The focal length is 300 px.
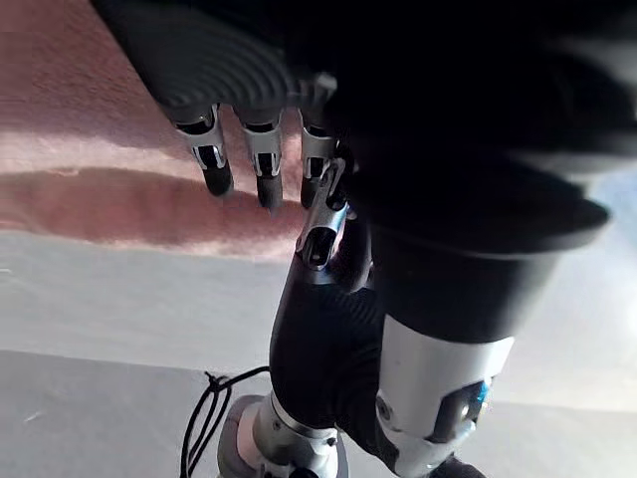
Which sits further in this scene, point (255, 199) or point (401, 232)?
point (255, 199)

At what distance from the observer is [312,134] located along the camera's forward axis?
0.435ft

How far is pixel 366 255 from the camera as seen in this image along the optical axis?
0.127 m

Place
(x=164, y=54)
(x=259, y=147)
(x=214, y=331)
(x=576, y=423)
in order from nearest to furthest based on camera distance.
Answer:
(x=164, y=54) → (x=259, y=147) → (x=214, y=331) → (x=576, y=423)

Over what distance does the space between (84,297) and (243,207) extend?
0.400m

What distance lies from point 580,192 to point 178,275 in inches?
16.00

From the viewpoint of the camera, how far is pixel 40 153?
19.0 cm

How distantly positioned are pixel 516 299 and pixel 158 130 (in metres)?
0.200

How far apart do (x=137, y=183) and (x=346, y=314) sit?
0.554ft

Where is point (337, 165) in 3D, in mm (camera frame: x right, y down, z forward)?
(5, -31, 116)

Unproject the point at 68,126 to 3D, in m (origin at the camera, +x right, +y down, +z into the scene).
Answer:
(-0.154, -0.072, 0.179)

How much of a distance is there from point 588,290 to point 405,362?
36.6 centimetres

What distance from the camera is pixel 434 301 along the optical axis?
87mm

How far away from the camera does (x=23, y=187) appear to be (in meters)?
0.200

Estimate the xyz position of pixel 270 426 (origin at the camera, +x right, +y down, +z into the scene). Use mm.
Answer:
(-35, 111, 186)

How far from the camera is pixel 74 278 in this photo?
401mm

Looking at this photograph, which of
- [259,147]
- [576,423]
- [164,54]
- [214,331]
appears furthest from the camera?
[576,423]

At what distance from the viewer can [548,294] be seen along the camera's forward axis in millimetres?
345

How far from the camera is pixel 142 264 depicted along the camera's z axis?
1.210 ft

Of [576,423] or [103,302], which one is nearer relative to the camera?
[103,302]

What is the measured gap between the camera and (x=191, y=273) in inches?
15.13

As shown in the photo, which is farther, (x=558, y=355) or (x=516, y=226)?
(x=558, y=355)

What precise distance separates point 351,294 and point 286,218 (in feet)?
0.316
